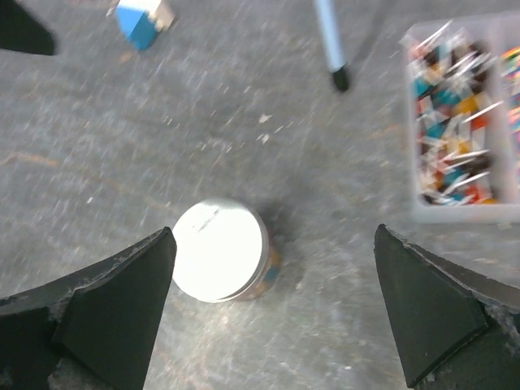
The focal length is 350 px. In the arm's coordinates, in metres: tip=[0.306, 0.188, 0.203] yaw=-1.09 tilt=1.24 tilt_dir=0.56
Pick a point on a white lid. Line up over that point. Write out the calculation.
White lid: at (220, 236)
Spot straight below the gripper: (320, 282)
Error right in the image ≈ -0.073 m
Error up in the image ≈ 0.031 m
Image right, in the arm's axes = (cos(yaw), sin(yaw)) = (cos(-1.09), sin(-1.09)) = (0.462, -0.887)
Image up, in the arm's axes = (-sin(yaw), cos(yaw)) = (0.887, 0.462)
Move = error right × image right + error up × image up = -0.073 × (0.462, -0.887) + 0.031 × (0.887, 0.462) = (-0.006, 0.079) m
Goal = tip + move = (0.306, 0.188) + (-0.006, 0.079) = (0.300, 0.267) m
Distance to move = √((-0.006)² + 0.079²) = 0.079 m
Lined up already (within 0.02 m)? 0.079 ≥ 0.02, so no
